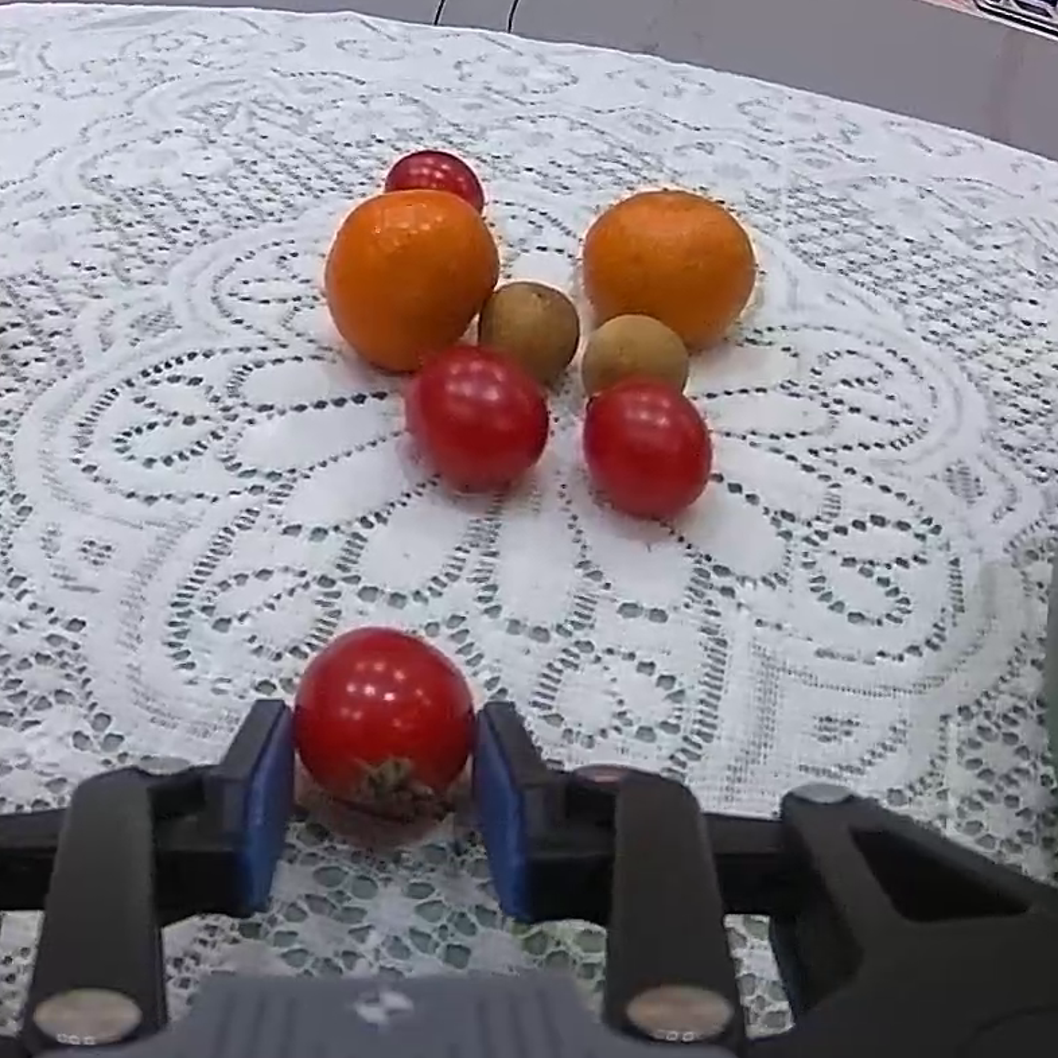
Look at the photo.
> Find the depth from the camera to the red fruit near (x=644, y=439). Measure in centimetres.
Estimated at 21 cm.
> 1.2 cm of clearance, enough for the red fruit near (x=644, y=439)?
no
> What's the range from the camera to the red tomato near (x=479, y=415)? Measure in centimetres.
It's roughly 22 cm from the lens.
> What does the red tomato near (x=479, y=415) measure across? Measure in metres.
Approximately 0.03 m.
